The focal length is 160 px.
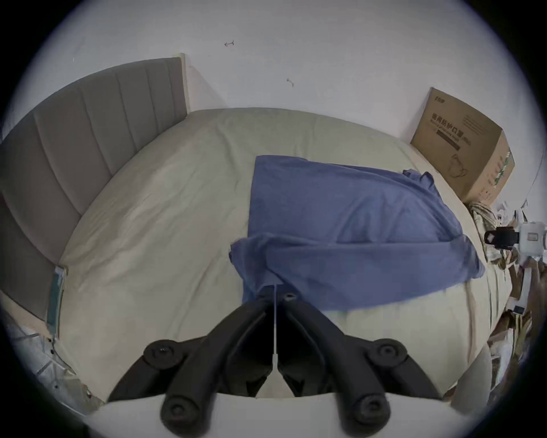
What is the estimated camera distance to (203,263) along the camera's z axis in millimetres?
203

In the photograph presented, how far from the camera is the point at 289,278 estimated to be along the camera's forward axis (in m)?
0.189

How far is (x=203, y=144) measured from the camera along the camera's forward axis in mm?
421

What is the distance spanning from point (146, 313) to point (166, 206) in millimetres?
191

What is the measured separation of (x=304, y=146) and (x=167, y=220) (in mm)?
405

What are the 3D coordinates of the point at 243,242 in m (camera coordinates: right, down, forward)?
(-0.042, 0.030, 0.216)

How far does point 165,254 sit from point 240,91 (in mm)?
896

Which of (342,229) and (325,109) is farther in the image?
(325,109)

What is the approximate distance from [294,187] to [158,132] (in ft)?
2.129

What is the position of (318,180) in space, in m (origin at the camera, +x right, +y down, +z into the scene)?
(0.097, -0.085, 0.332)

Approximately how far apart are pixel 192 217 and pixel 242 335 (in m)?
0.236

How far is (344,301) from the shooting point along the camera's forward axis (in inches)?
6.96

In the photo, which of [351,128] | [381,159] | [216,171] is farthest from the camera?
[351,128]

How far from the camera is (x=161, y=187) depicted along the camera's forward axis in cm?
29.6

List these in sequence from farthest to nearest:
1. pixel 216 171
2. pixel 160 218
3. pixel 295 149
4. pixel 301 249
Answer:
pixel 295 149
pixel 216 171
pixel 160 218
pixel 301 249

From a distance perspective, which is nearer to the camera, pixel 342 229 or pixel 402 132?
pixel 342 229

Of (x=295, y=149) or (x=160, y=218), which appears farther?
(x=295, y=149)

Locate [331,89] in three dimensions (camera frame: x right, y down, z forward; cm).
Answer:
(31.4, -70.8, 66.2)

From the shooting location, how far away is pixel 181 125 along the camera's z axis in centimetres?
57.3

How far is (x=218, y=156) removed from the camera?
37.6 cm

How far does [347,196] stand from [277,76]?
78.2 centimetres

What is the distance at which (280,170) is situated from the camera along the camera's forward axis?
13.52 inches

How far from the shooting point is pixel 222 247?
8.68 inches
